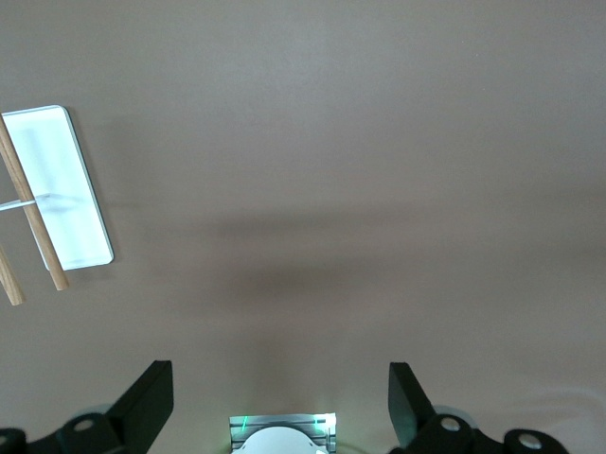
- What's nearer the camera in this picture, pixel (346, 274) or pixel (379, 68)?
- Pixel (379, 68) is closer to the camera.
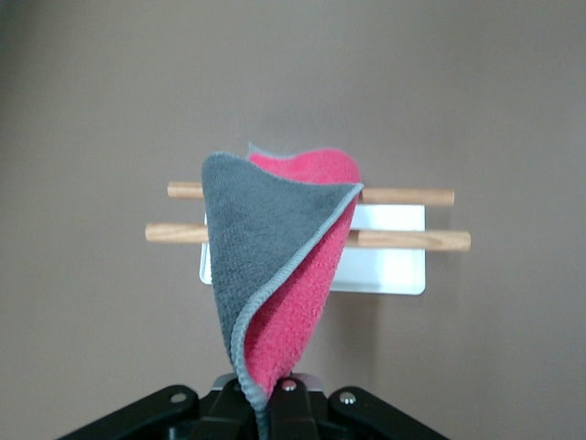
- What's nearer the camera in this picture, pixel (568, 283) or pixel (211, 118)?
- Pixel (568, 283) is closer to the camera.
